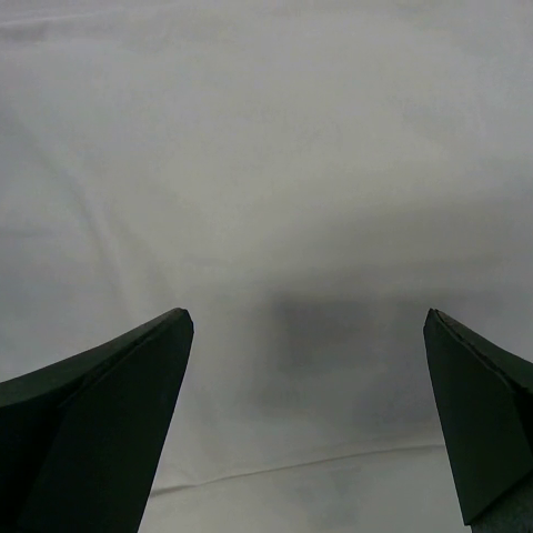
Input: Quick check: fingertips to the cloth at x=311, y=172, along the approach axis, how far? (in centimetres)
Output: 7.7 centimetres
